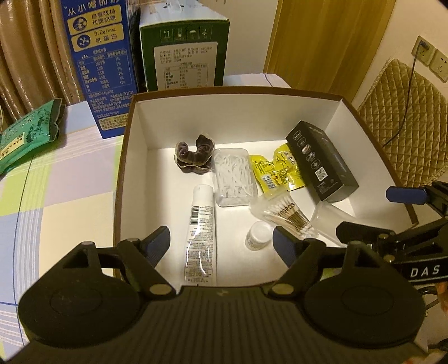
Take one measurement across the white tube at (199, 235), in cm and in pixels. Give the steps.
True span ≈ 3.6 cm
Edges: (187, 235), (215, 235)
Apparent span = 215 - 187 = 28 px
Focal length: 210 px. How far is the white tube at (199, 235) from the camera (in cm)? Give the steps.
Distance from the camera = focal length × true span / apparent span = 210 × 3.6 / 28 = 27.0 cm
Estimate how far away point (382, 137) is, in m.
0.599
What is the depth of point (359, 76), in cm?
64.1
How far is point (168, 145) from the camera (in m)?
0.342
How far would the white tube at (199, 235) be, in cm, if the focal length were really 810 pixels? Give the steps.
Distance from the camera = focal length × true span / apparent span = 810 × 3.6 / 28 = 104.1 cm
